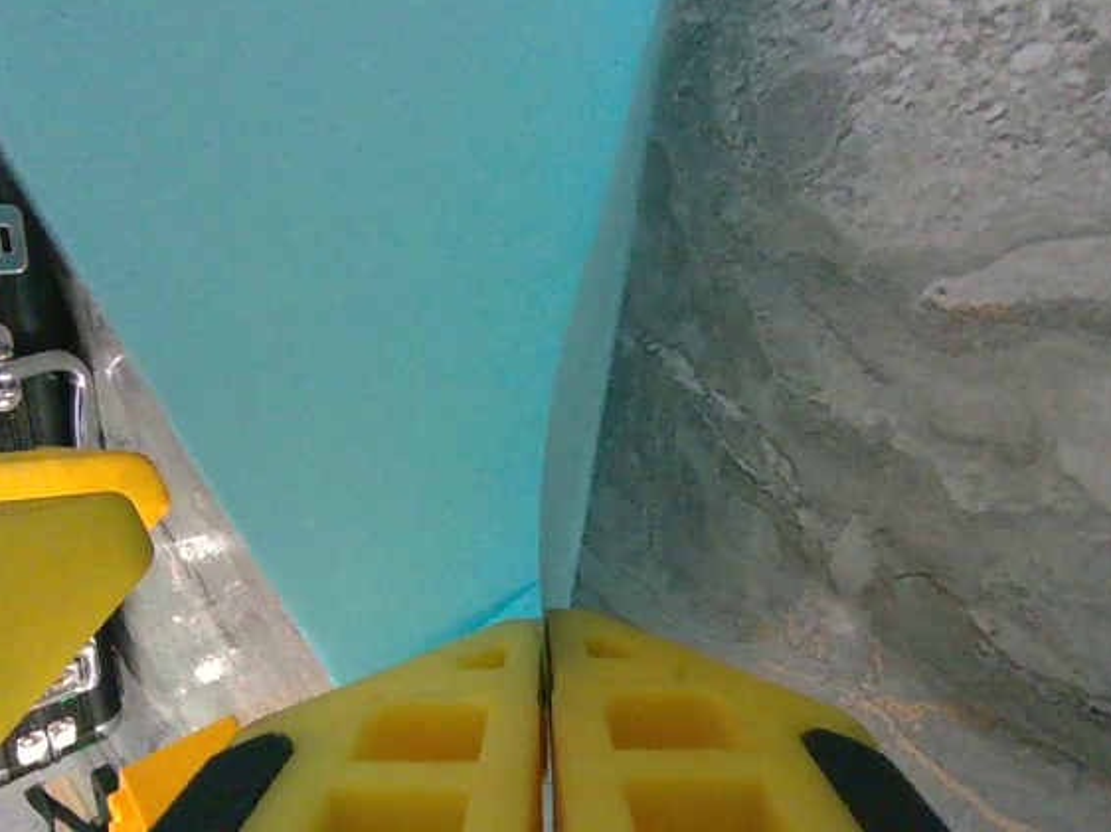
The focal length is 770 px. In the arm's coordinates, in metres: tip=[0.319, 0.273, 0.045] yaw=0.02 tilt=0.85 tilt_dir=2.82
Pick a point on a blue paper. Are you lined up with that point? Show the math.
Blue paper: at (169, 62)
Spot straight below the gripper: (688, 575)
Error right in the image ≈ -0.015 m
Error up in the image ≈ 0.066 m
Image right, in the arm's axes = (cos(yaw), sin(yaw)) = (cos(0.02), sin(0.02)) = (1.000, 0.020)
Image up, in the arm's axes = (-sin(yaw), cos(yaw)) = (-0.020, 1.000)
Move = error right × image right + error up × image up = -0.015 × (1.000, 0.020) + 0.066 × (-0.020, 1.000) = (-0.016, 0.066) m
Goal = tip + move = (0.319, 0.273) + (-0.016, 0.066) = (0.303, 0.339) m
Length of the move = √((-0.016)² + 0.066²) = 0.068 m
Lined up (within 0.02 m)? 0.068 ≥ 0.02, so no
